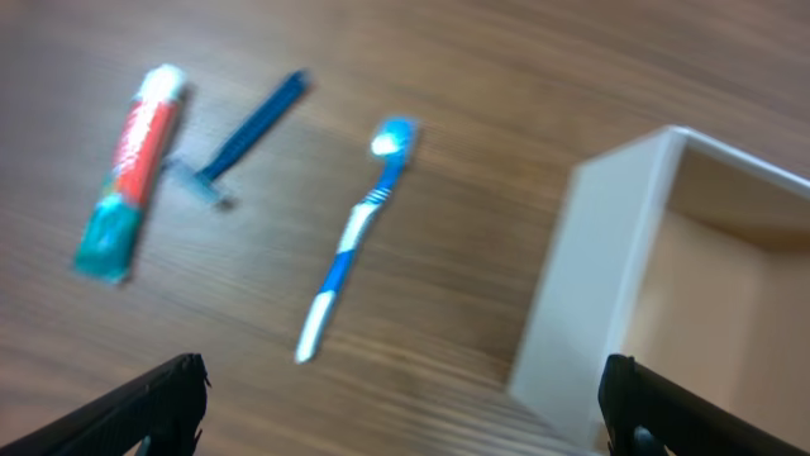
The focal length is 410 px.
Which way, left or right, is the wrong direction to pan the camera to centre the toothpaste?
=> right
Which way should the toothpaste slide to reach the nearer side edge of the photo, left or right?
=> left
